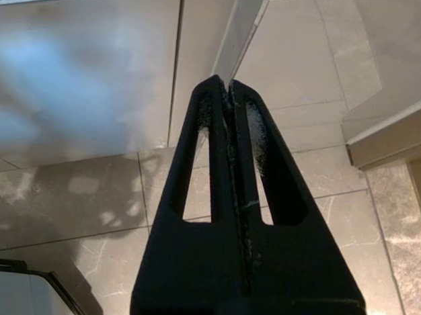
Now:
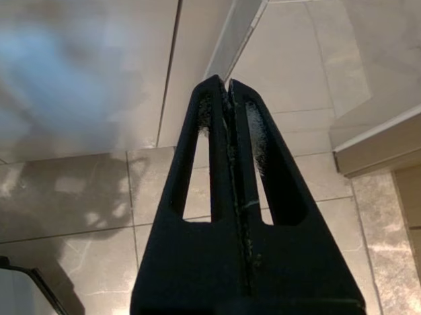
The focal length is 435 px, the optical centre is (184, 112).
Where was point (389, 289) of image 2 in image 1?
[408, 282]
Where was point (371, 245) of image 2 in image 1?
[388, 237]
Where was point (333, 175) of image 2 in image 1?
[347, 168]
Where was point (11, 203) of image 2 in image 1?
[26, 207]
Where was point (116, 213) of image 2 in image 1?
[130, 213]
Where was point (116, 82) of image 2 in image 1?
[123, 84]
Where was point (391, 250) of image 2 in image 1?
[409, 242]
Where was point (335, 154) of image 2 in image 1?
[348, 146]
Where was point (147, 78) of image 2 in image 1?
[154, 79]
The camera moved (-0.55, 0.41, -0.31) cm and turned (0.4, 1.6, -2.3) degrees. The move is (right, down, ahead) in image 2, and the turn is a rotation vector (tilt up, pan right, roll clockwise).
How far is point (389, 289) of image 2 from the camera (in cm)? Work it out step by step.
In image 1: (408, 282)
Lens distortion: small
With the camera's turn undone = (408, 282) rotated by (-0.4, -1.6, 2.3) degrees = (387, 292)
Shift in y = 292 - 289 = 3 px, too small to triangulate
Depth by eye ≈ 117.9 cm
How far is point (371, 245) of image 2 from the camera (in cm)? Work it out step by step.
In image 1: (388, 237)
Lens distortion: small
With the camera's turn undone = (388, 237) rotated by (-0.4, -1.6, 2.3) degrees = (369, 246)
Shift in x = 369 - 371 = -2 px, too small to triangulate
Depth by eye ≈ 120.2 cm
